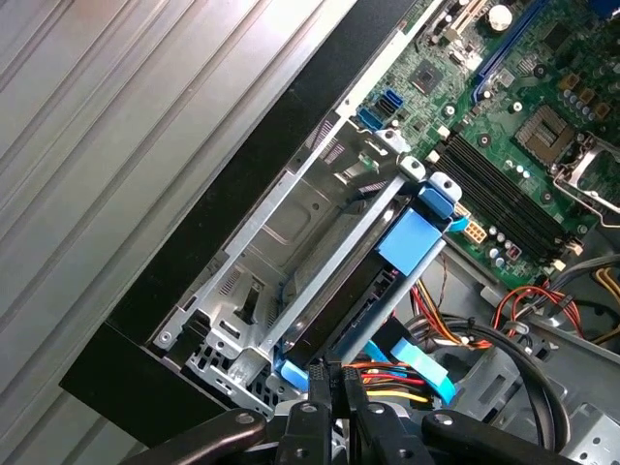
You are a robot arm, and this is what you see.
| depth reading for pixel (71, 80) | 31.5 centimeters. |
| Distance (pixel (494, 48), pixel (71, 80)) | 35.6 centimeters. |
| depth to pixel (361, 139) | 19.1 centimeters. |
| depth at pixel (168, 195) | 32.8 centimeters. |
| front-most of pixel (494, 48), pixel (150, 337) | Pixel (150, 337). |
